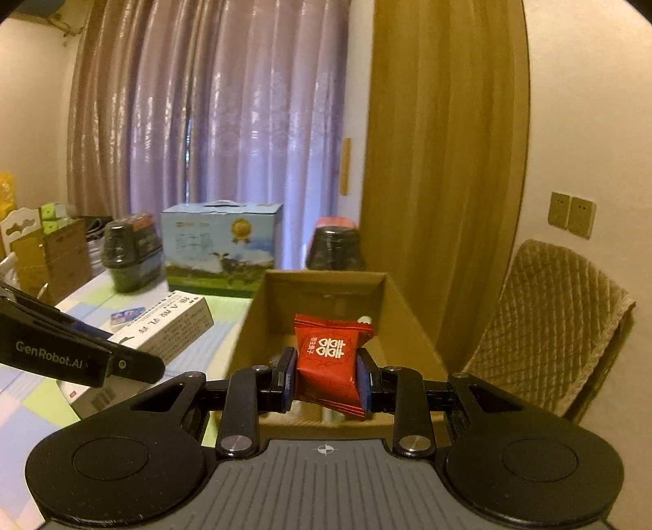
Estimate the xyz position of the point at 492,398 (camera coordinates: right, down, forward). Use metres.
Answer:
(0.047, 0.033, 0.072)

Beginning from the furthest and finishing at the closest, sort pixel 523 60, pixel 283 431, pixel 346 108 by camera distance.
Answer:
pixel 346 108
pixel 523 60
pixel 283 431

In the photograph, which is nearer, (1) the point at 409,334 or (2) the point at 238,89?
(1) the point at 409,334

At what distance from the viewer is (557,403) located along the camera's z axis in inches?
18.90

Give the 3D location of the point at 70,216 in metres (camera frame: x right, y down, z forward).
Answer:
(-1.372, -0.351, 1.195)

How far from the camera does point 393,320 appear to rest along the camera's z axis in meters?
0.474

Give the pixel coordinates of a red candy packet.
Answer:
[331, 358]

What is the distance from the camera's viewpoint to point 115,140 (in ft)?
4.493

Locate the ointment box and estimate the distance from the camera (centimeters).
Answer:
[163,330], 18.3 centimeters

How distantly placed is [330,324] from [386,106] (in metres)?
0.739

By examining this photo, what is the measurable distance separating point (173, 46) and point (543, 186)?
1905mm

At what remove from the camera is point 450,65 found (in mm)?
636

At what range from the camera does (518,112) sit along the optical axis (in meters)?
0.677

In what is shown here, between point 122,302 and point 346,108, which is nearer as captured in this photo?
point 122,302

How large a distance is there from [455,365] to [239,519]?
1.128 meters

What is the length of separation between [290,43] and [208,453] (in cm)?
179.8

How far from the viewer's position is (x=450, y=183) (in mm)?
769

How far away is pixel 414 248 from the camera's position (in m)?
0.840

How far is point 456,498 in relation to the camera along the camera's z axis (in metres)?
0.040
